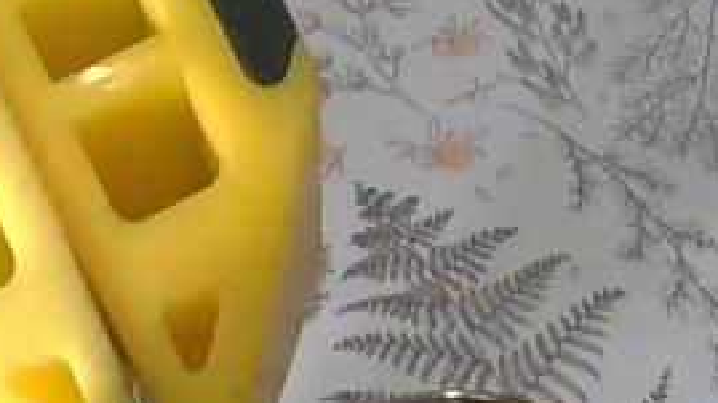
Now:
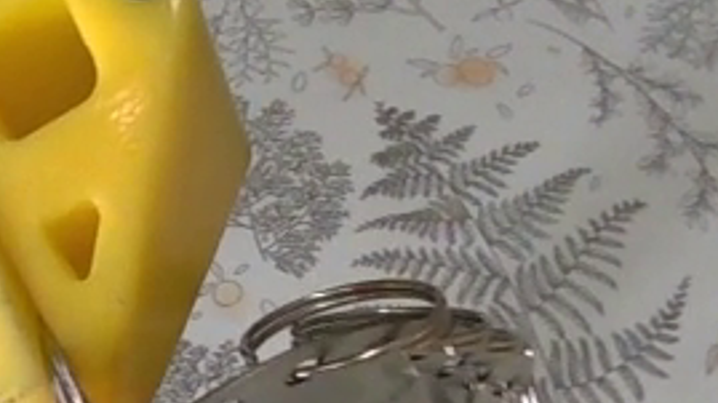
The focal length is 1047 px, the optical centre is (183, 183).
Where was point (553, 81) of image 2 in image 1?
[531, 166]
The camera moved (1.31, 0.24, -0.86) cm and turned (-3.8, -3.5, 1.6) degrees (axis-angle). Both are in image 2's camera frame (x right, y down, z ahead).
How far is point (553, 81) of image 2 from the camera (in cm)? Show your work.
Match in image 1: (531, 166)
Lens distortion: small
With the camera's turn undone = (531, 166) rotated by (3.8, 3.5, -1.6) degrees = (603, 84)
Parallax in x = 603 − 553 = 50 px
Pixels from centre = 603 − 183 = 420 px
Depth = (focal length × move right − pixels from centre × move ahead) ÷ parallax = (1047 × 1.31 − 420 × (-0.86)) ÷ 50 = (1371.57 − (-361.2)) ÷ 50 = 1732.77 ÷ 50 = 34.7 cm
